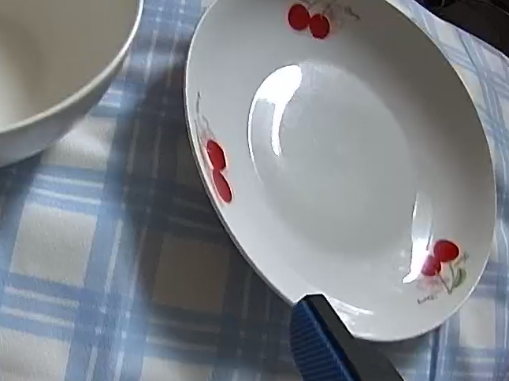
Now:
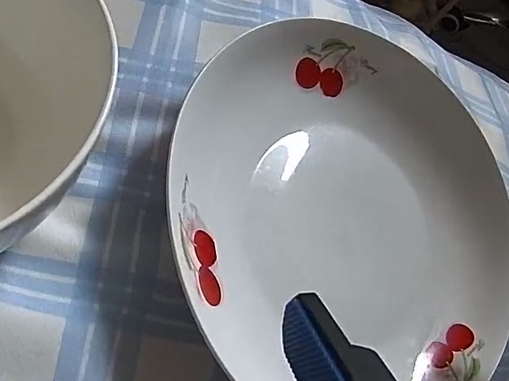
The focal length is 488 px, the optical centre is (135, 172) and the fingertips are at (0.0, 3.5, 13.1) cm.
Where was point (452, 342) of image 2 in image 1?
[439, 254]
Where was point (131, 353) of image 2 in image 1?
[156, 249]
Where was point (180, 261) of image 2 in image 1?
[199, 158]
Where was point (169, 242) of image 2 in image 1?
[188, 147]
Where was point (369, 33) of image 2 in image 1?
out of view
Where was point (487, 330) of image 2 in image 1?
[470, 246]
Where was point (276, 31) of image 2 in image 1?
out of view
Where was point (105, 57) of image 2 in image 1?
out of view
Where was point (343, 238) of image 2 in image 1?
[337, 158]
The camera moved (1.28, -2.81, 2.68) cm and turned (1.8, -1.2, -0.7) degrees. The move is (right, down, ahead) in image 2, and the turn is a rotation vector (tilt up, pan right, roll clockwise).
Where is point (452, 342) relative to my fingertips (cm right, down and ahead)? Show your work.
Match in image 1: (439, 254)
Lens distortion: too large to triangulate
Depth ≈ 18.0 cm
Right of the camera ≈ 14.7 cm
Down from the camera ≈ 7.8 cm
Offset = (right, down, depth) − fingertips = (14.7, 7.8, 18.0) − (0.0, 3.5, 13.1) = (14.7, 4.3, 4.9) cm
If I closed now, would that point be between the fingertips? no
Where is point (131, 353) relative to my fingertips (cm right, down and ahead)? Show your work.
Match in image 1: (156, 249)
Lens distortion: too large to triangulate
Depth ≈ 16.6 cm
Right of the camera ≈ -0.1 cm
Down from the camera ≈ 6.5 cm
Offset = (right, down, depth) − fingertips = (-0.1, 6.5, 16.6) − (0.0, 3.5, 13.1) = (-0.1, 3.0, 3.5) cm
If I closed now, would that point be between the fingertips? no
